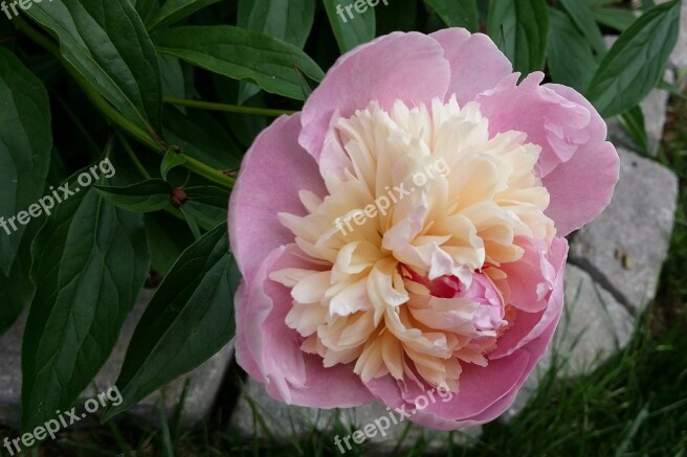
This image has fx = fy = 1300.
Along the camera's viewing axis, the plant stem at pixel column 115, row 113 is 53.4cm out.
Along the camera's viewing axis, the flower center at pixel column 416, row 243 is 43.4cm out.
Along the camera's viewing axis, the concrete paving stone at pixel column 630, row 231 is 88.0cm out.
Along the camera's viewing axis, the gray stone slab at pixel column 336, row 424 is 69.2cm out.
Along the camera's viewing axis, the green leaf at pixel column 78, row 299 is 53.9cm out.
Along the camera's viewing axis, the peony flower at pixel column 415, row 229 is 42.8cm out.
